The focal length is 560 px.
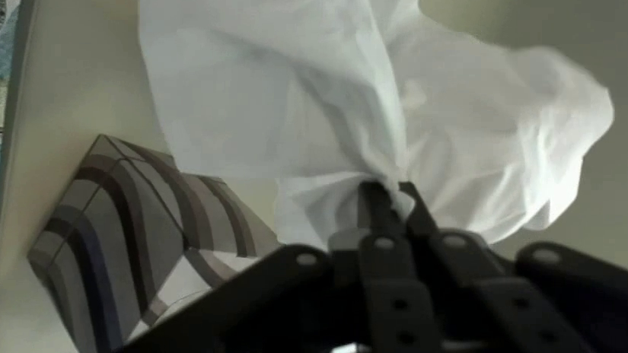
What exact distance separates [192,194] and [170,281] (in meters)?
0.08

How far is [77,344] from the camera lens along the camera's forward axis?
348mm

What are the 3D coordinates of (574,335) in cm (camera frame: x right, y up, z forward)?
(4.2, -2.5, 9.3)

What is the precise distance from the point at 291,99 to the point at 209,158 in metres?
0.03

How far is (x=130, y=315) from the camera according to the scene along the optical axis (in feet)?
1.09

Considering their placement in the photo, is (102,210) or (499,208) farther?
(102,210)

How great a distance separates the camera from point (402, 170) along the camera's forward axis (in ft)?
0.53

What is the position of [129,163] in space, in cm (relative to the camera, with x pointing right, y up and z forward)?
(-12.4, 0.9, 37.2)

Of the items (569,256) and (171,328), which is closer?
(171,328)

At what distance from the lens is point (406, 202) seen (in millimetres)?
154

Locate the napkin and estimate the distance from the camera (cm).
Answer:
(270, 41), 15.7 cm

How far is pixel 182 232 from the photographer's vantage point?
0.33 m

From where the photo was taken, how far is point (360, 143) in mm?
162

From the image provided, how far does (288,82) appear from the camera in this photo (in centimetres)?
16.4

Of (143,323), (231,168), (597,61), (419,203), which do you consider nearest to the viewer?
(419,203)

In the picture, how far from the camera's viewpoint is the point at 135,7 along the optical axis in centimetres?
36.1

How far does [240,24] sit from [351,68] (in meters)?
0.03

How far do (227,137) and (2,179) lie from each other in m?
0.27
